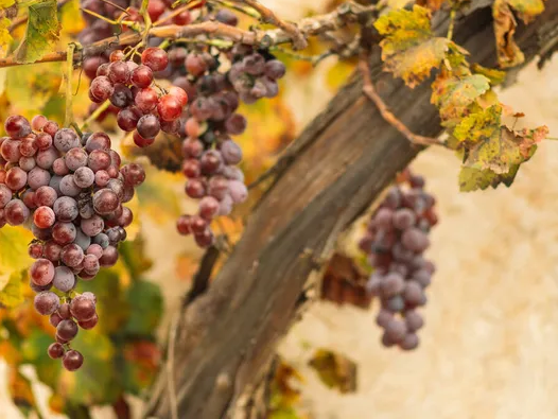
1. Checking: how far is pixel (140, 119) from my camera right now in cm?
Close to 76.9 cm.
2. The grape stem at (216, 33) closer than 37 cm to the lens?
no
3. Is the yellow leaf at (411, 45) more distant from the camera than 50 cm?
yes
